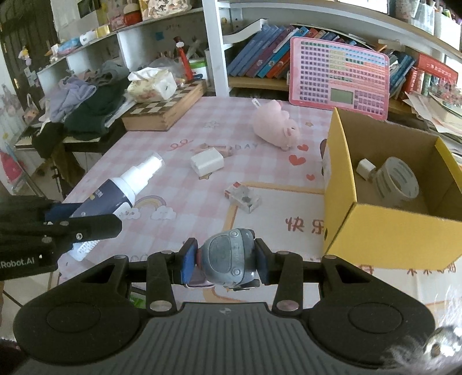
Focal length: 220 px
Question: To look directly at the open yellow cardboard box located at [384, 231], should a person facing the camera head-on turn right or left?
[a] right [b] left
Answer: [b] left

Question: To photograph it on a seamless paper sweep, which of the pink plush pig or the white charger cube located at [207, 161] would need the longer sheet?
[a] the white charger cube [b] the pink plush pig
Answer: [b] the pink plush pig

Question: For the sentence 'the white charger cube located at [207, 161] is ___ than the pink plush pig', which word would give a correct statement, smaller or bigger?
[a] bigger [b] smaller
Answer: [b] smaller

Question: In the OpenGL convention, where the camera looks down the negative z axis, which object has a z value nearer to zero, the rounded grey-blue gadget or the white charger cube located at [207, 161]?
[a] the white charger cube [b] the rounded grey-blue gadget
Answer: [b] the rounded grey-blue gadget

